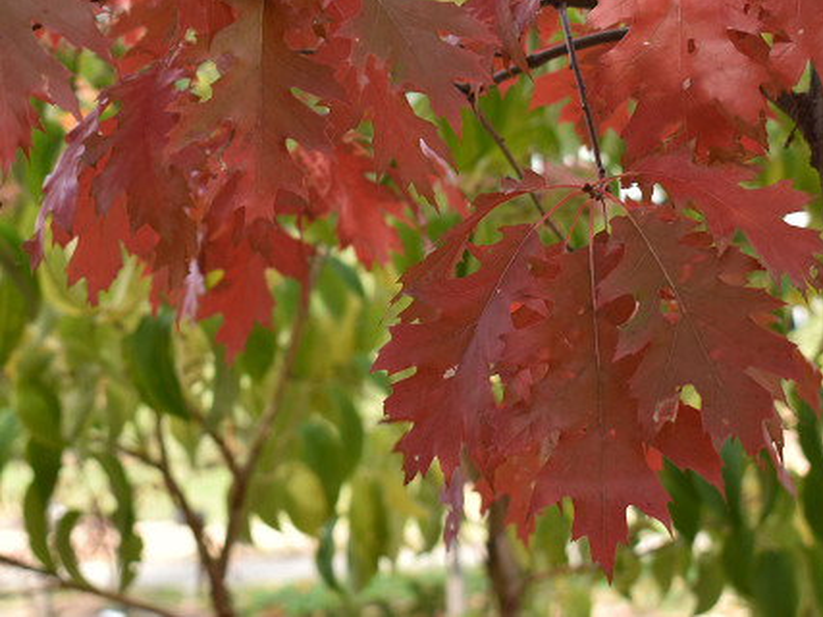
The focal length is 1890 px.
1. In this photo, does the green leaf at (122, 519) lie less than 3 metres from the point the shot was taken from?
Yes
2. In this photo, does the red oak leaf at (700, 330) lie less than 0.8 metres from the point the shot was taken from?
No
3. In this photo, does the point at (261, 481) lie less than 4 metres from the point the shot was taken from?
Yes
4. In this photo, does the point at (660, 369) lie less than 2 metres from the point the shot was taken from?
Yes
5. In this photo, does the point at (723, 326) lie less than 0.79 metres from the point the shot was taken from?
No
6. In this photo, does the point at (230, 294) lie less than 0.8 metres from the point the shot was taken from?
No
